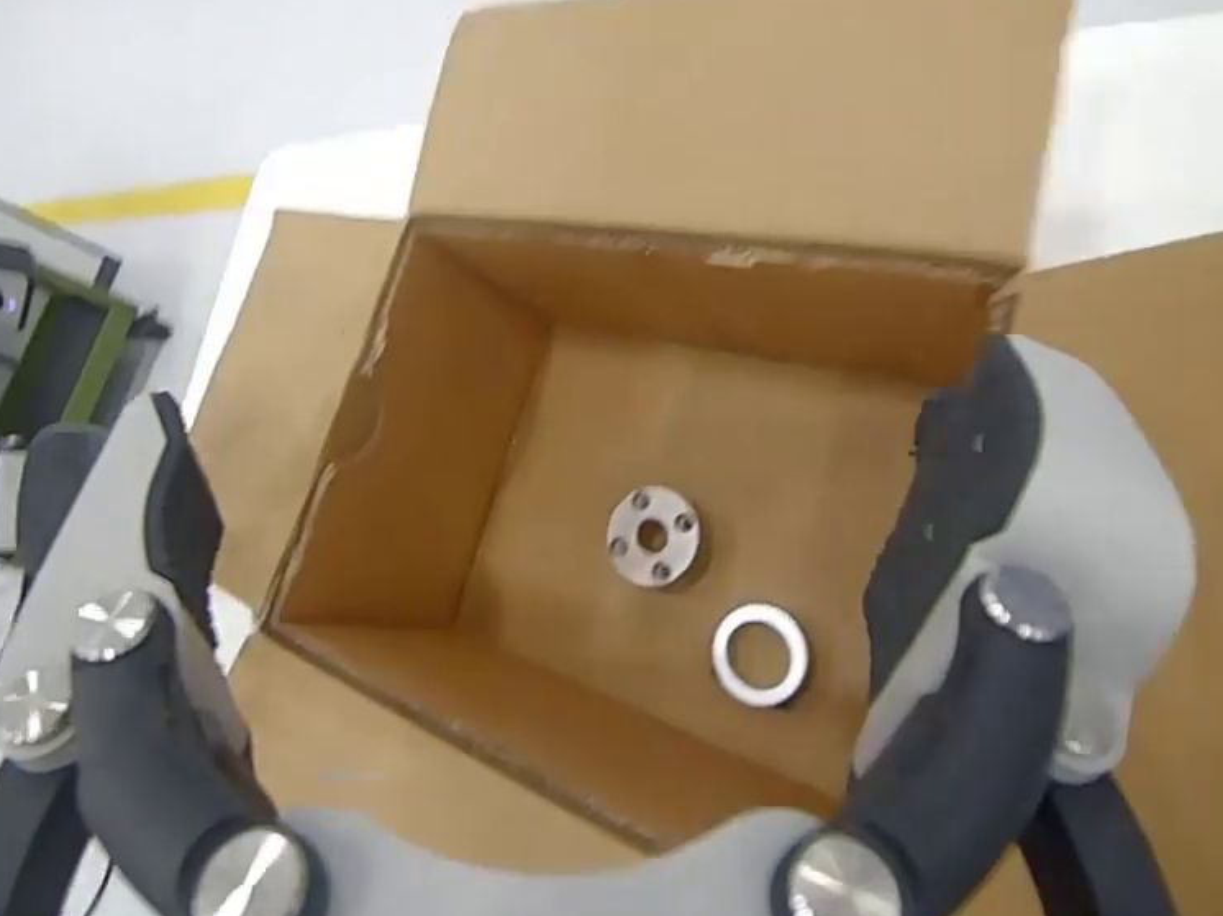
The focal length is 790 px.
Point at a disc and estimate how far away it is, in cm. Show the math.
Location: (658, 539)
Edge pixels: (642, 587), (667, 486)
Size in pixels = √((667 - 642)² + (587 - 486)²) = 104 px
Physical size ≈ 5.8 cm
Distance from the camera = focal length · physical size / size in pixels = 790 · 5.8 / 104 = 44.1 cm
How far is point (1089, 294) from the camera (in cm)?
21.9
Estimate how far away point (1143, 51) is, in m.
0.419
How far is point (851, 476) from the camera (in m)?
0.422
